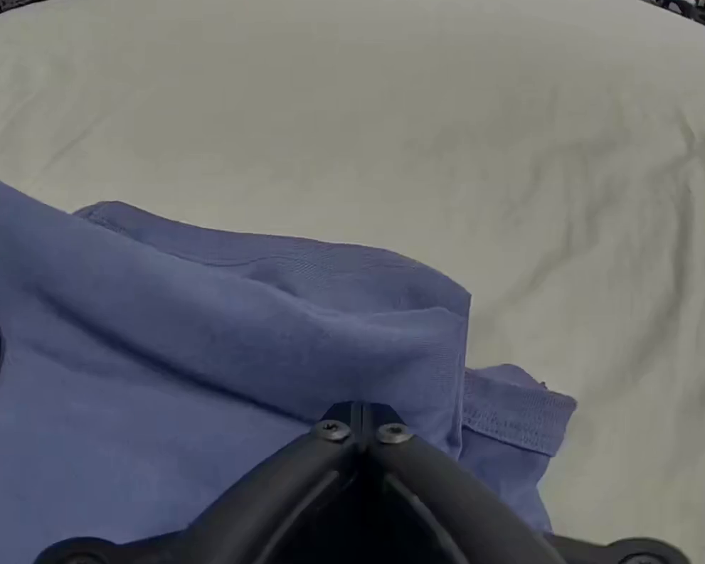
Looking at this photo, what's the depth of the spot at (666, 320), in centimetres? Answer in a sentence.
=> The spot at (666, 320) has a depth from the camera of 14.4 centimeters.
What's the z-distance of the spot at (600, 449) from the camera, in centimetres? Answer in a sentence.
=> The range from the camera to the spot at (600, 449) is 12.0 centimeters.
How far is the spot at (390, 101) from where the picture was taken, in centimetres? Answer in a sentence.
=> From the look of it, the spot at (390, 101) is 24.9 centimeters from the camera.
